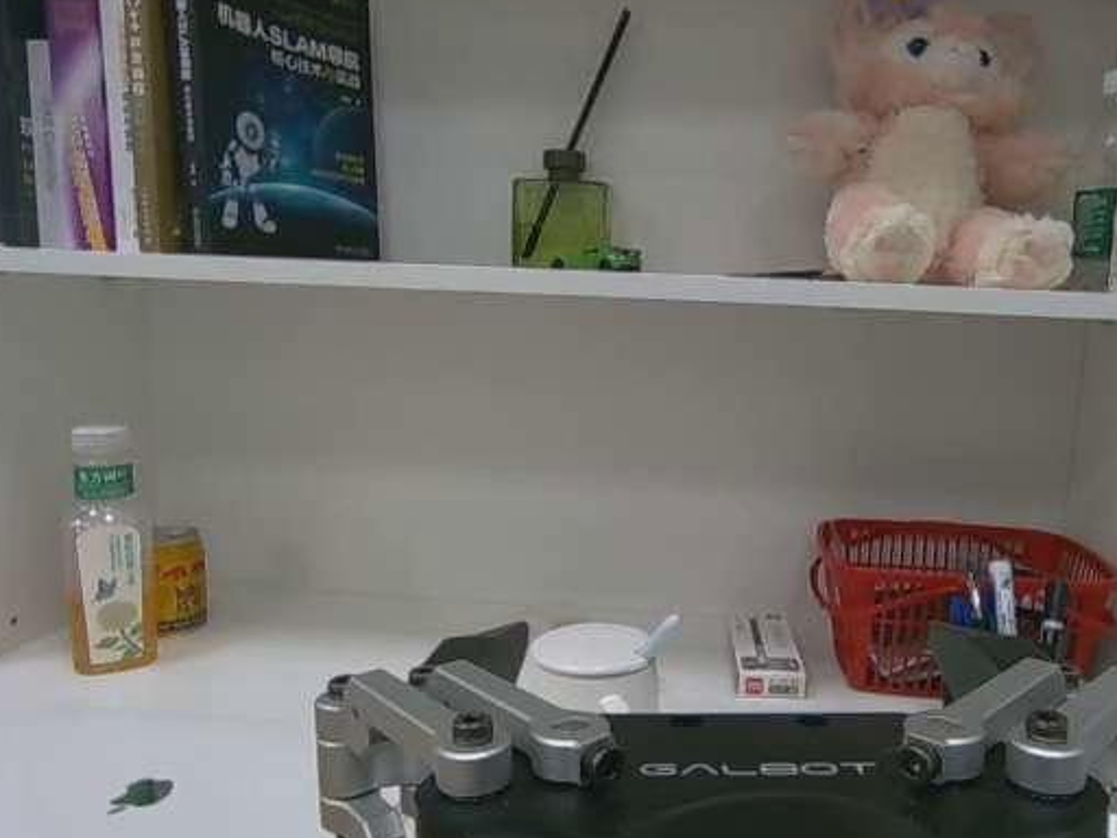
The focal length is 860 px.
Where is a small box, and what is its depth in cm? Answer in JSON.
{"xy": [764, 655], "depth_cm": 75.1}
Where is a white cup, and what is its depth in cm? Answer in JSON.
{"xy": [592, 664], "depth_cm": 54.4}
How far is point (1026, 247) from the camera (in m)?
0.634
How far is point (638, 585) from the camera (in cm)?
90.0
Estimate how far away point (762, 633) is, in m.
0.801
